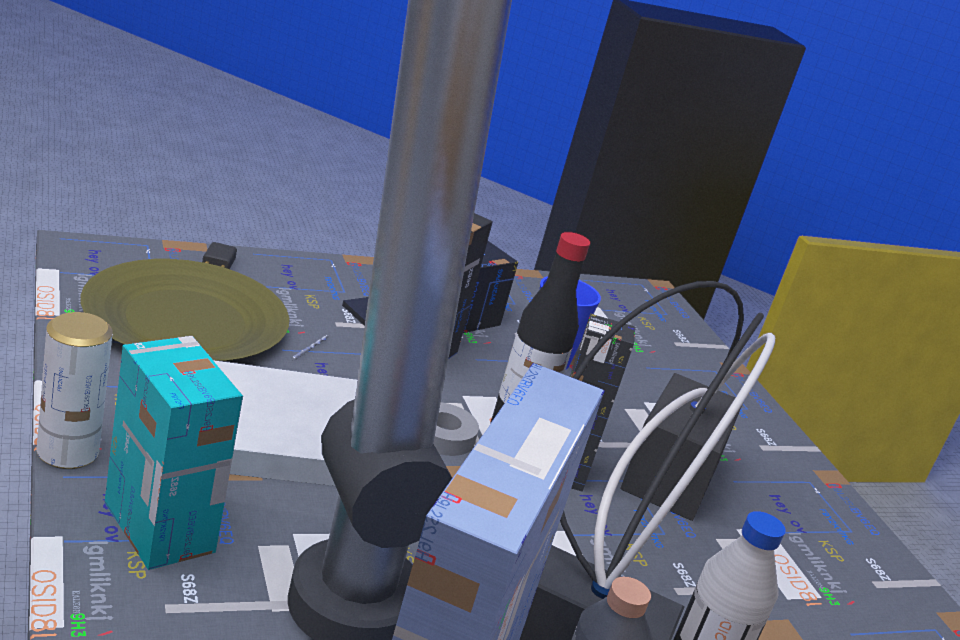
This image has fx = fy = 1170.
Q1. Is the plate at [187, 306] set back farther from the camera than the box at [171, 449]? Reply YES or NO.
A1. YES

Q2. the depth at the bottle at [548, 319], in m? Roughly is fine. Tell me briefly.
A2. Close to 1.2 m.

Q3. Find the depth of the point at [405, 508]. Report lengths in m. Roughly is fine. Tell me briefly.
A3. 0.9 m.

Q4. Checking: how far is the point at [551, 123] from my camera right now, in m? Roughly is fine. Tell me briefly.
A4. 3.7 m or so.

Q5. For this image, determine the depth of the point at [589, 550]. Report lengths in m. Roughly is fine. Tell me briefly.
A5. I'd say 1.1 m.

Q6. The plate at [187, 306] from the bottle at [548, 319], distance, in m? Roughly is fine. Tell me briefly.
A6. I get 0.4 m.

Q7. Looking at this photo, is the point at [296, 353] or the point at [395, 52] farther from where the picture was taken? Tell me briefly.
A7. I think the point at [395, 52].

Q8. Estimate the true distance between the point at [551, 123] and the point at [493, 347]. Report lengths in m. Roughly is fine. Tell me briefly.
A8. I'd say 2.4 m.

